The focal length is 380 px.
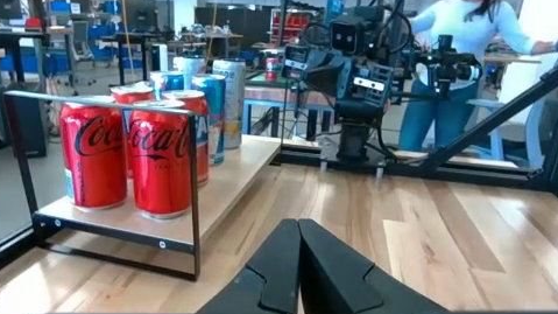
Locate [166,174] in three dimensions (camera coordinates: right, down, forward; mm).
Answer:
(-123, 19, 405)

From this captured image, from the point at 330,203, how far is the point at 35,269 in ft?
1.33

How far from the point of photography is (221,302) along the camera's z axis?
0.06m

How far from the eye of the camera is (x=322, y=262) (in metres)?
0.08

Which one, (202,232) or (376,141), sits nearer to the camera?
(202,232)

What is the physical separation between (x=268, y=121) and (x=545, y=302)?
2542 mm

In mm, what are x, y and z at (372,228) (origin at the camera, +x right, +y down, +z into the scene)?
(130, 100, 532)

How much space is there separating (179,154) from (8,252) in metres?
0.21

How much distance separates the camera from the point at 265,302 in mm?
60

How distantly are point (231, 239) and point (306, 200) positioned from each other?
17.6 centimetres

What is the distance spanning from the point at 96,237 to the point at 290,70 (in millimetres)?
383

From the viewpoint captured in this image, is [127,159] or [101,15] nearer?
[127,159]

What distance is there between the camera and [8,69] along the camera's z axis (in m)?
3.60

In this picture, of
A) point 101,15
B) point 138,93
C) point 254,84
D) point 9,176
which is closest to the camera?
point 138,93

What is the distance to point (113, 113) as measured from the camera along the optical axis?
410 mm

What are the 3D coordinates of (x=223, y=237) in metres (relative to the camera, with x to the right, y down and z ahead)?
(-0.072, 0.103, 0.479)

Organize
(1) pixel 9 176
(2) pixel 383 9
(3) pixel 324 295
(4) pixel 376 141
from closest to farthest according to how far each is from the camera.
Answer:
(3) pixel 324 295, (2) pixel 383 9, (4) pixel 376 141, (1) pixel 9 176

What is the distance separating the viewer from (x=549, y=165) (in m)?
0.69

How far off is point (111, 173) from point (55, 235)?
4.73 inches

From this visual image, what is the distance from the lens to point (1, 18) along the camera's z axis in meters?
3.47

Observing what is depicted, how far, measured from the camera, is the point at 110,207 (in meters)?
0.43

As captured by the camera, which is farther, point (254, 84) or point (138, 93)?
point (254, 84)

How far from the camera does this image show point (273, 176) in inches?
27.57
